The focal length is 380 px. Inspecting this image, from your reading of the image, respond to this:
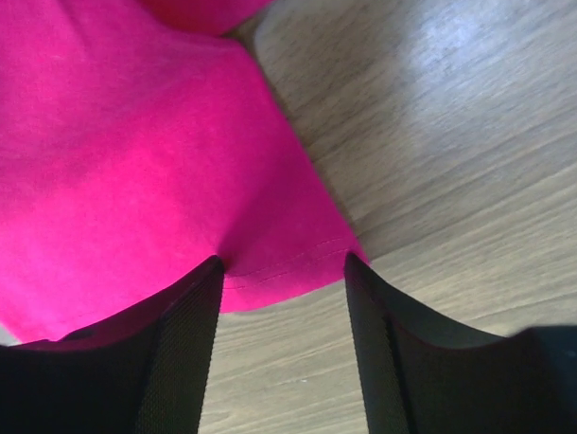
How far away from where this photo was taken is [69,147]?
130mm

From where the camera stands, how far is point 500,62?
102mm

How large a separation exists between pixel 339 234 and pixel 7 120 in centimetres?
12.1

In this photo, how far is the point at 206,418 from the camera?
25.4 cm

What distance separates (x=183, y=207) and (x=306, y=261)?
54mm

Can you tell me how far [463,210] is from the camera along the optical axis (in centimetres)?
13.3

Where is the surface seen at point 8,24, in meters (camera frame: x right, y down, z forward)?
(-0.079, -0.054, 0.106)

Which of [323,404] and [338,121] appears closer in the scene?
[338,121]

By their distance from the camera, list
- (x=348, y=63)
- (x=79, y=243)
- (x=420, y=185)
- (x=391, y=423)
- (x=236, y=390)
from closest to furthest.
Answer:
1. (x=391, y=423)
2. (x=348, y=63)
3. (x=420, y=185)
4. (x=79, y=243)
5. (x=236, y=390)

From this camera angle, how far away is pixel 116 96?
11.6cm

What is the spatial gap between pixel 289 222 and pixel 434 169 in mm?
55

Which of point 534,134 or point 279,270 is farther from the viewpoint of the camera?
point 279,270

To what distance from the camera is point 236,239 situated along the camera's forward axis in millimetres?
150

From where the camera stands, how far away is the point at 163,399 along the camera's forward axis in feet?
0.28

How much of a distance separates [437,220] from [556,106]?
0.05m

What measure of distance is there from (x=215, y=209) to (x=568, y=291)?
14.9 cm

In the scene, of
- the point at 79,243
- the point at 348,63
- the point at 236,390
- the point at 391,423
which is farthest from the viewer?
the point at 236,390

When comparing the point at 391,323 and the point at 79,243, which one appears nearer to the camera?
the point at 391,323

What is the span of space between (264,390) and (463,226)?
0.506 feet

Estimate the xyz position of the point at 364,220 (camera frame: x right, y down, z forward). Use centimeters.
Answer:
(2.9, 0.1, 14.0)

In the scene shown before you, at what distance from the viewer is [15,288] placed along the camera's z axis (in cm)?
18.1

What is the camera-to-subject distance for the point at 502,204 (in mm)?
130

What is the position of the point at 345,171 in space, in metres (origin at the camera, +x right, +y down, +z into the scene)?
(0.020, -0.016, 0.128)
